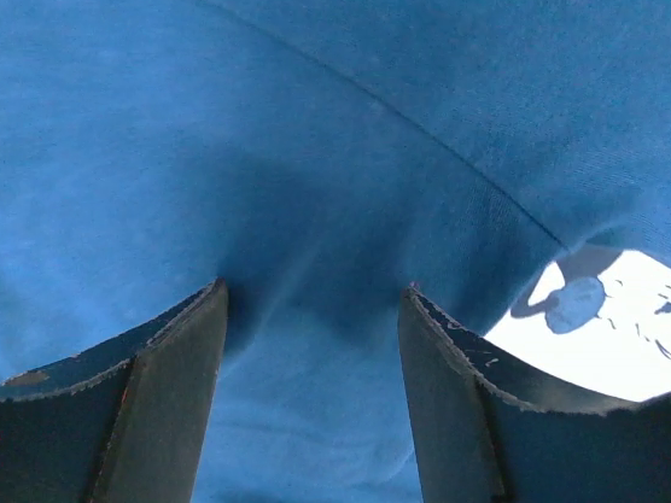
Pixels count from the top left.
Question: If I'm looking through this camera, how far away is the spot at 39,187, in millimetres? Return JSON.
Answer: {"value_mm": 133}

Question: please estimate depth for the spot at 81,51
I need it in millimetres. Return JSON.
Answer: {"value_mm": 115}

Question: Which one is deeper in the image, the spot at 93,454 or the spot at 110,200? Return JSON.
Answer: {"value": "spot at 110,200"}

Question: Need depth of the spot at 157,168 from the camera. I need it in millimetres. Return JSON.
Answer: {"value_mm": 132}

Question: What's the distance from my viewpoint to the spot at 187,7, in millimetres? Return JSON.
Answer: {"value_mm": 110}

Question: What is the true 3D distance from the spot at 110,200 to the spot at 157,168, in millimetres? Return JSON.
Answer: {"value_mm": 18}

